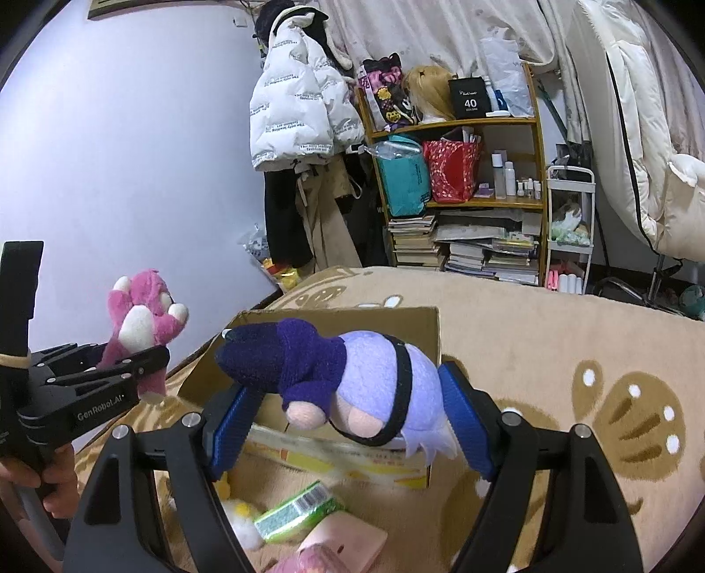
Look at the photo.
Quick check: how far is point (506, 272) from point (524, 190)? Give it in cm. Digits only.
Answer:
35.4
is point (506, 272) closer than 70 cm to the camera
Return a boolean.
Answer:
False
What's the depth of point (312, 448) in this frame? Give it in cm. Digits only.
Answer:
17.5
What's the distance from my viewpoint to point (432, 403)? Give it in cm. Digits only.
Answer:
9.6
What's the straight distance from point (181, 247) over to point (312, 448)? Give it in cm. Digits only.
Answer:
115.3
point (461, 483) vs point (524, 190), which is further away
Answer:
point (524, 190)
